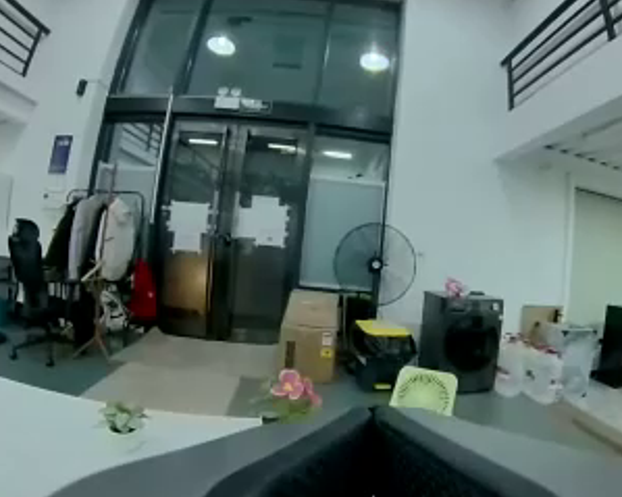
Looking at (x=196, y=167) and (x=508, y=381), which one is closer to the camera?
(x=508, y=381)

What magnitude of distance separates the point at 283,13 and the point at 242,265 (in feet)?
11.614

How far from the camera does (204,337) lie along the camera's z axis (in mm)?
3865

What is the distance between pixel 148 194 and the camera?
12.757ft

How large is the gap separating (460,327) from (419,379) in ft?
7.445

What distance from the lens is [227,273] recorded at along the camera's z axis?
386.4cm

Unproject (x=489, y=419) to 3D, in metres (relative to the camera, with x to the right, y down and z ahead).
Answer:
(1.426, 1.432, 2.138)

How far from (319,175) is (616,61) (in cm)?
322.9

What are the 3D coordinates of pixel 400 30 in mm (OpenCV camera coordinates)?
(1138, -3065, 3762)

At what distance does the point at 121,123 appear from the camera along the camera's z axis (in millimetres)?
4024

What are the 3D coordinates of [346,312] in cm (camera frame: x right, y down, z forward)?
(40.5, 76.2, 365.9)

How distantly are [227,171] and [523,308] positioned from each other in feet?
13.517

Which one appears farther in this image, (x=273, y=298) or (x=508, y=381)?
(x=273, y=298)

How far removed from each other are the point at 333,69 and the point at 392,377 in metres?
3.792

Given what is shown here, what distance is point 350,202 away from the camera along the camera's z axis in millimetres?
3815

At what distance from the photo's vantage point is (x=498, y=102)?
345.6cm

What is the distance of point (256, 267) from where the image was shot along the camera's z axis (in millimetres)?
3848

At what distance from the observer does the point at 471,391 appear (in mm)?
2621

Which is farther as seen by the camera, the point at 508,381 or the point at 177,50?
the point at 177,50

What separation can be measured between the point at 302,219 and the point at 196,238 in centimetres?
132.6

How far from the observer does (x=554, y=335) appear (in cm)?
296.9
